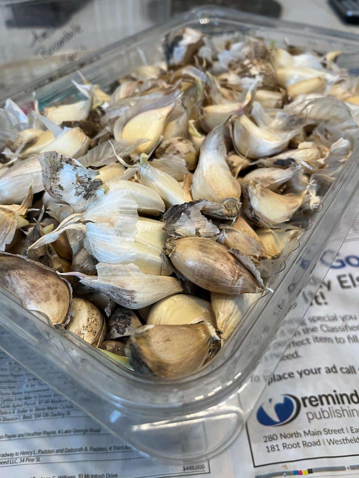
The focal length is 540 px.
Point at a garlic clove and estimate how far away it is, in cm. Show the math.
Position in the image: (130, 284)
Endpoints: (68, 274), (181, 291)
Size in the image = sqrt((181 - 68)^2 + (291 - 274)^2) = 114 px
Physical size: about 4.0 cm
Depth = focal length * physical size / size in the image = 540 * 4.0 / 114 = 18.9 cm
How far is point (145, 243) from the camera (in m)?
0.196
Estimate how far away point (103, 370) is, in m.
0.173
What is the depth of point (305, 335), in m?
0.243
